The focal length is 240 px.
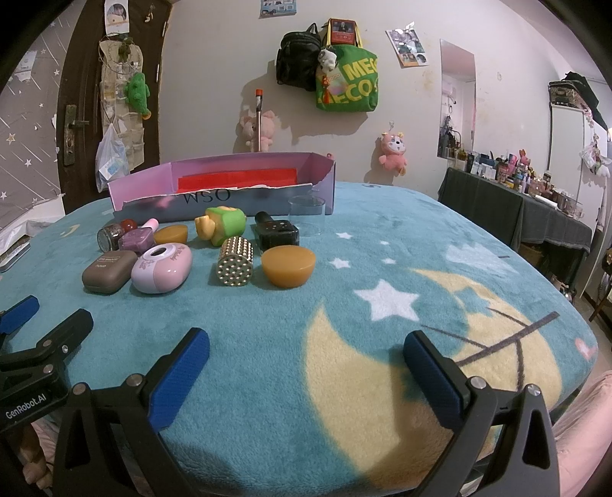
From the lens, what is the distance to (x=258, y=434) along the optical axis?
0.234 ft

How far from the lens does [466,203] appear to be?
1.055 metres

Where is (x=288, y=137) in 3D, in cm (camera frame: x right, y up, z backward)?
(-10.4, 71.6, -116.6)

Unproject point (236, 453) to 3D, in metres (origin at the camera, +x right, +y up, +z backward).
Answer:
(-0.026, -0.069, -0.063)

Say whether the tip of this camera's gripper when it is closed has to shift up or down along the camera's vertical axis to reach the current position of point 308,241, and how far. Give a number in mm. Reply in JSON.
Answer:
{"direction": "up", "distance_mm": 59}

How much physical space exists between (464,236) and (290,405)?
0.292 m

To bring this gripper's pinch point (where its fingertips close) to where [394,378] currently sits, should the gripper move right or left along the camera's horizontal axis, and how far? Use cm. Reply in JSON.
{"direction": "right", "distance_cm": 4.0}

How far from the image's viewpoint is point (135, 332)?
4.27 inches

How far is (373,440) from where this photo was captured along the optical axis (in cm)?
6.9

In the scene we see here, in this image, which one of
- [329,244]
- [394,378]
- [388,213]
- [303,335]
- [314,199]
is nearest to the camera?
[394,378]

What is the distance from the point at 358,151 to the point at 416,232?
1151 mm

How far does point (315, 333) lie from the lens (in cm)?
12.0

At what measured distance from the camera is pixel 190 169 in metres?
0.425

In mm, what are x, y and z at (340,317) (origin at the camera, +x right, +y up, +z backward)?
(19, -30, -132)

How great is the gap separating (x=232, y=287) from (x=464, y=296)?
0.556ft

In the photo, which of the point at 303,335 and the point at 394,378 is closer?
the point at 394,378

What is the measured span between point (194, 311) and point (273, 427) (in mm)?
86

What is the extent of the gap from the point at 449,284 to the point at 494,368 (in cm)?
8.3

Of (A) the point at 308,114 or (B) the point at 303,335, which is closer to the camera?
(B) the point at 303,335

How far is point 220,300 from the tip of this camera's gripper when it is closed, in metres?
0.059

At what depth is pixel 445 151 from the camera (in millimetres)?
1178

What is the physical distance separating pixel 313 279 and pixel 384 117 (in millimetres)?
1343

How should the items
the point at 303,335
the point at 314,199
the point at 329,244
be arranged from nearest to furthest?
the point at 303,335 < the point at 329,244 < the point at 314,199

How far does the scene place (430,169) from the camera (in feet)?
4.079

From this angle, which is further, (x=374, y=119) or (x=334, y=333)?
(x=374, y=119)

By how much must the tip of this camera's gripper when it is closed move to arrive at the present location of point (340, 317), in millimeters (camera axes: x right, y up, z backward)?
(18, 7, -2)

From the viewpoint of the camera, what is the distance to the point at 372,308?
0.455ft
